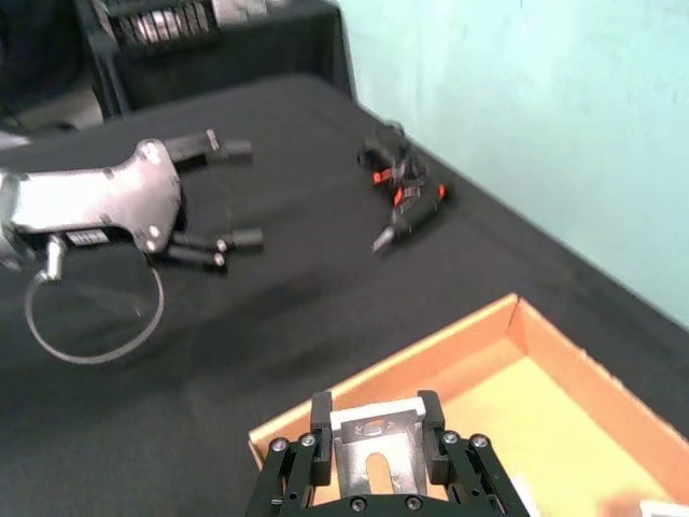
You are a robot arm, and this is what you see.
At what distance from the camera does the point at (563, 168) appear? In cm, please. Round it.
68cm

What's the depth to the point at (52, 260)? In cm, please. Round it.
25cm

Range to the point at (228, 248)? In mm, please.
273mm

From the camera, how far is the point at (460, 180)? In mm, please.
473mm

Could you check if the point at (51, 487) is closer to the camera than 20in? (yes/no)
Yes

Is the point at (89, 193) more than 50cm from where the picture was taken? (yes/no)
No

